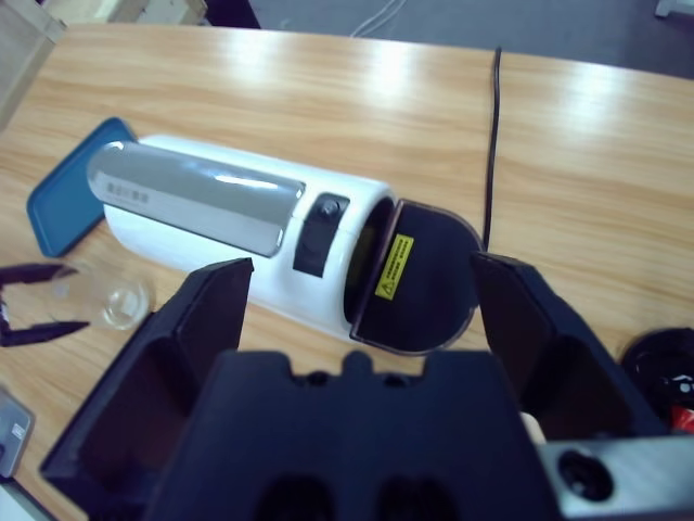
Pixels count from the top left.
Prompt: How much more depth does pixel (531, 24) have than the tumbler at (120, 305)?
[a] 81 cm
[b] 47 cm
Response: a

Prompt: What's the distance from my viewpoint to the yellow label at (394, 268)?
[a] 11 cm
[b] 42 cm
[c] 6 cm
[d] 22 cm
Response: d

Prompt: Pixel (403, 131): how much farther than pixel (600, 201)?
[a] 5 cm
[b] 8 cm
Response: b

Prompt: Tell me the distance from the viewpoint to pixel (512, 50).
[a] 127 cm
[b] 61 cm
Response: a

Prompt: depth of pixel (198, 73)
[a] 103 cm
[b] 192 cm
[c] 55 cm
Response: c

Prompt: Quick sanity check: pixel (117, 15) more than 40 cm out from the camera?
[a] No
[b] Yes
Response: b

